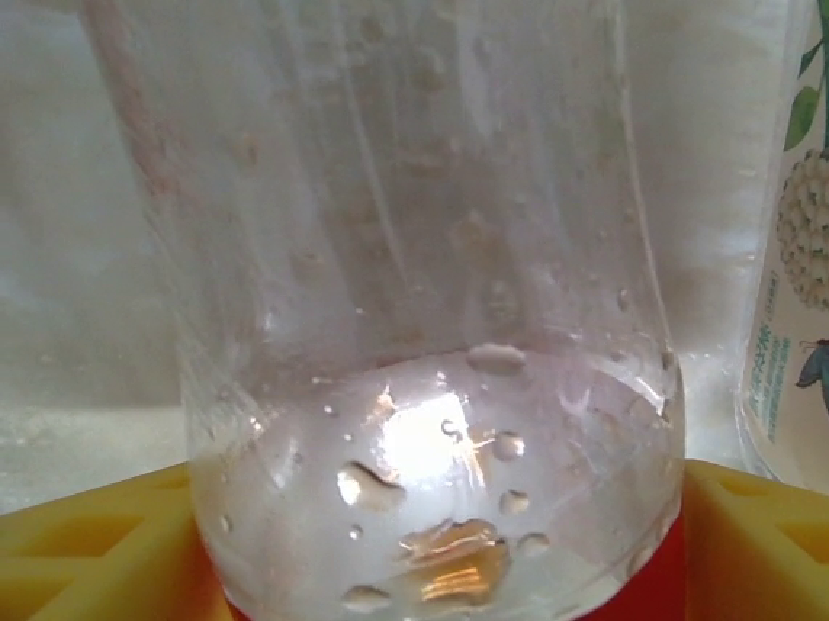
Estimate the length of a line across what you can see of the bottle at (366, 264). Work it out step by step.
Actual span ≈ 8.7 cm
Edge pixels: (170, 291), (642, 228)
Apparent span = √((642 − 170)² + (291 − 228)²) = 476 px
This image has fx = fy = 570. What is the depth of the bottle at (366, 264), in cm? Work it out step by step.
Depth = focal length × actual span ÷ apparent span = 570 × 8.7 ÷ 476 = 10.4 cm
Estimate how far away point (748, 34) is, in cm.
9.9
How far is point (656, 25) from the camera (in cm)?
9.7
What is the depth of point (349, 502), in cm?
6.3
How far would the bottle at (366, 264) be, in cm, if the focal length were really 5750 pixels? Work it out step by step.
Depth = focal length × actual span ÷ apparent span = 5750 × 8.7 ÷ 476 = 105.1 cm
